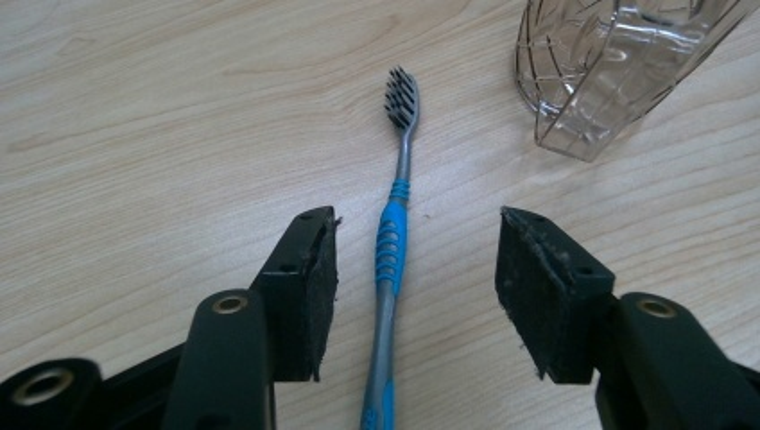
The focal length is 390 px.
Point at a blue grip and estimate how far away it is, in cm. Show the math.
Position in the image: (391, 232)
Endpoints: (388, 279), (394, 201)
Apparent span = √((394 - 388)² + (279 - 201)²) = 78 px
True span ≈ 3.3 cm
Distance from the camera = focal length · true span / apparent span = 390 · 3.3 / 78 = 16.5 cm
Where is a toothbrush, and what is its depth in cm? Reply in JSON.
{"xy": [402, 94], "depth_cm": 17.5}
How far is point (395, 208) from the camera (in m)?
0.16
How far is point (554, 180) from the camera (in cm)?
17.3
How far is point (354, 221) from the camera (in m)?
0.17
